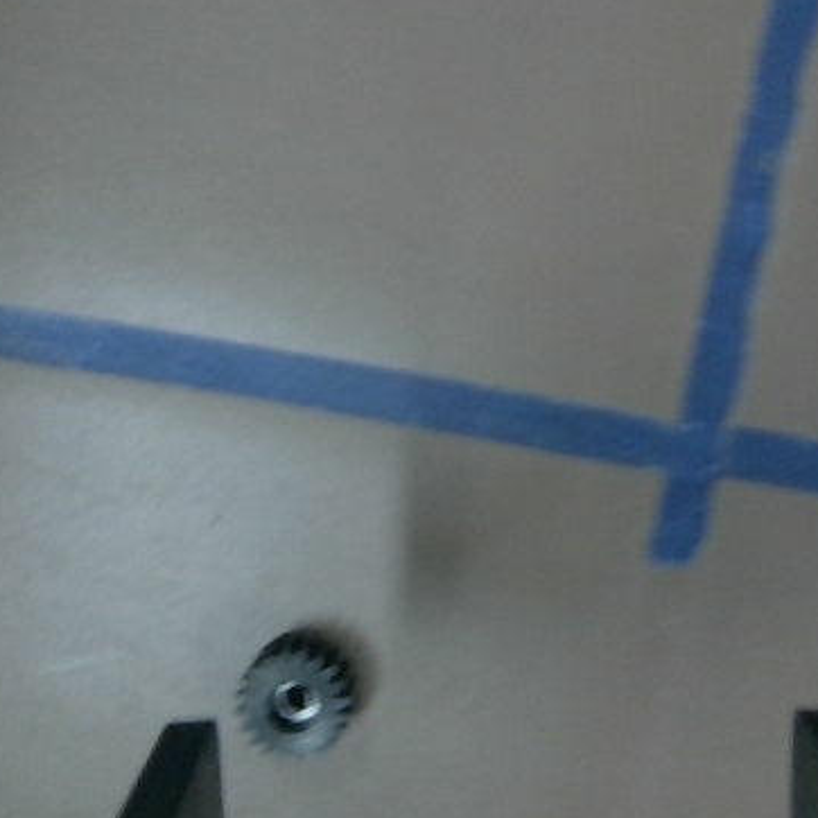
grip width for the gear: 21mm
